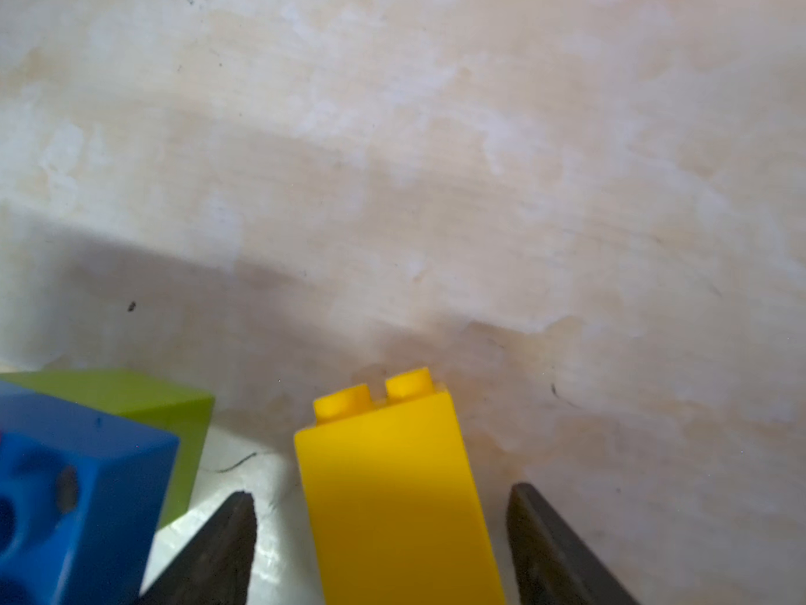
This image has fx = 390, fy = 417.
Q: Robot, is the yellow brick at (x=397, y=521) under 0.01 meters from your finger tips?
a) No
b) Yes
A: a
